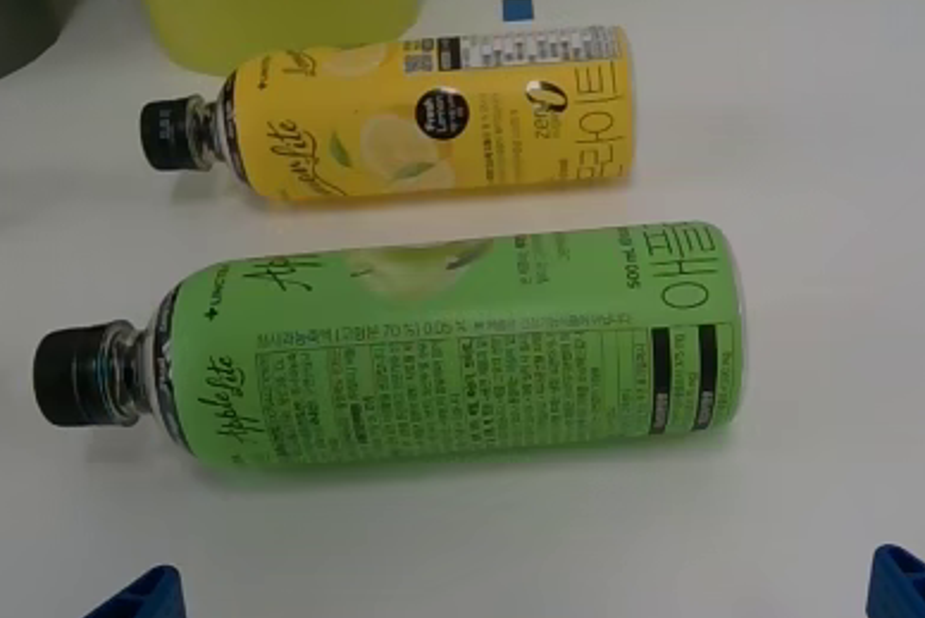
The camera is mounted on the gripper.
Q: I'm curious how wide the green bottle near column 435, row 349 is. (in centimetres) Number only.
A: 6.0
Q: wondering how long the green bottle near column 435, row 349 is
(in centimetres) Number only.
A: 20.3
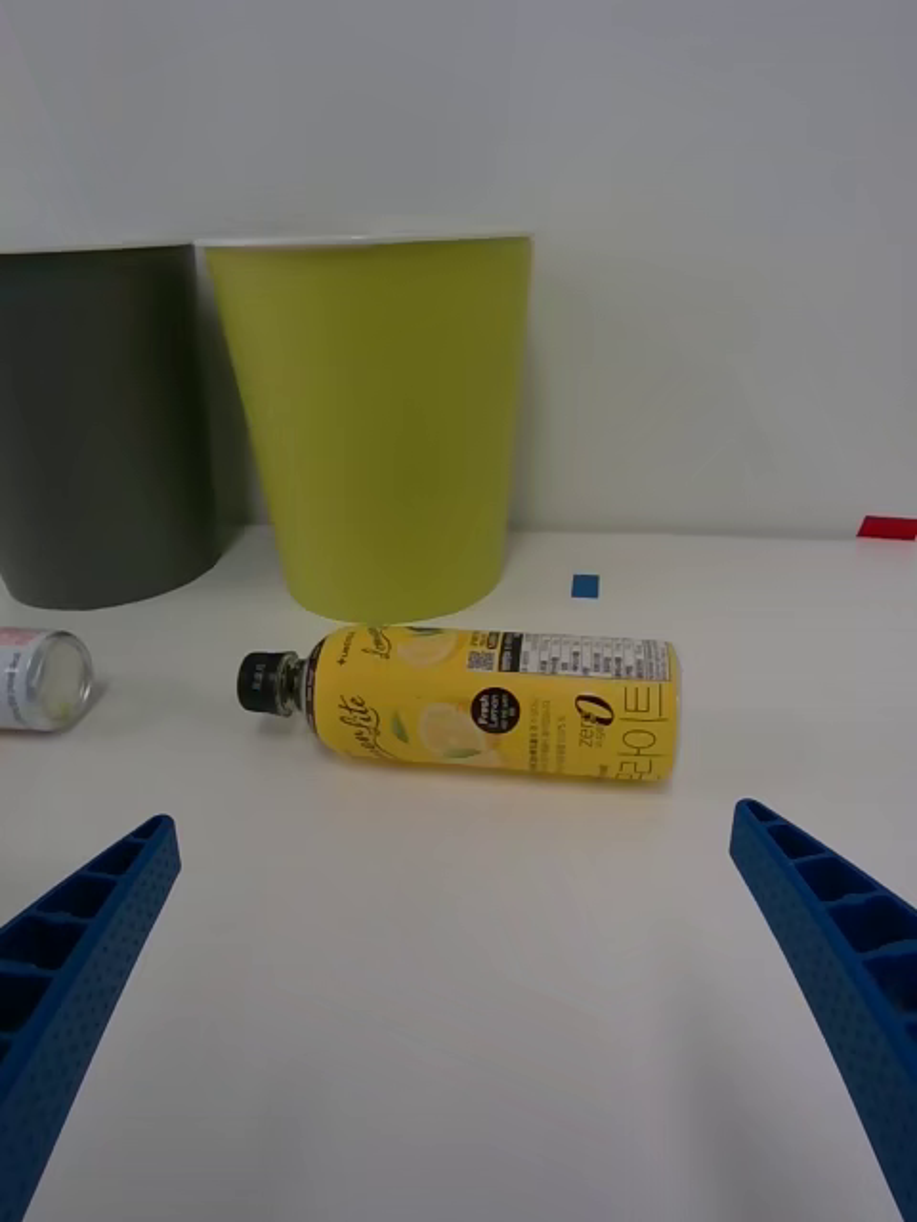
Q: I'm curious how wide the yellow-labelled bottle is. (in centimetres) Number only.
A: 6.1
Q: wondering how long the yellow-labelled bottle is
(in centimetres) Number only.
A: 20.2
